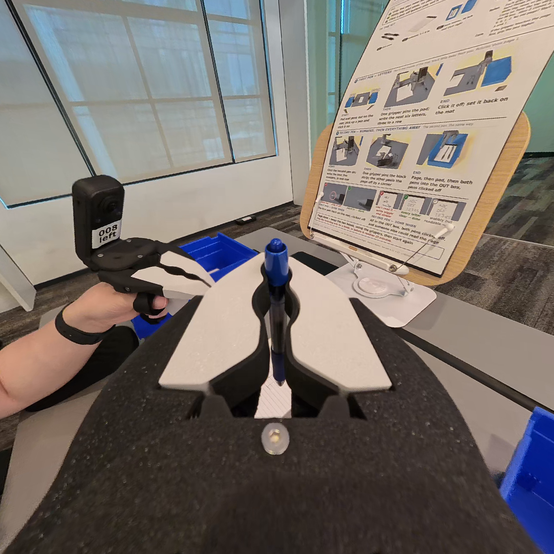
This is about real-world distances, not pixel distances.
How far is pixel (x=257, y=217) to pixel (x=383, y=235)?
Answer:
322.6 cm
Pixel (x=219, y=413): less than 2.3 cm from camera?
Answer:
no
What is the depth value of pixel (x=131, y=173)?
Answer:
247.1 cm
